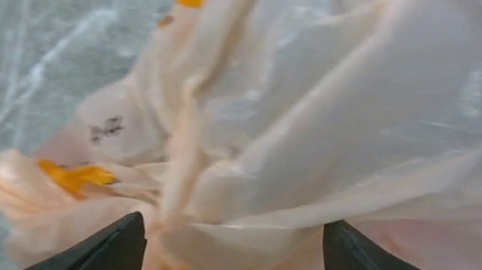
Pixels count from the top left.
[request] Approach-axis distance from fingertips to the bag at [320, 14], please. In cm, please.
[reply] 4.7 centimeters
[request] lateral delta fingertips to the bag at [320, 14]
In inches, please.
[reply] 1.1 inches to the right
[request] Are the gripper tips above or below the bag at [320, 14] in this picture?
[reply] below
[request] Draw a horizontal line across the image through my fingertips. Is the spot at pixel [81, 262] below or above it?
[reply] below
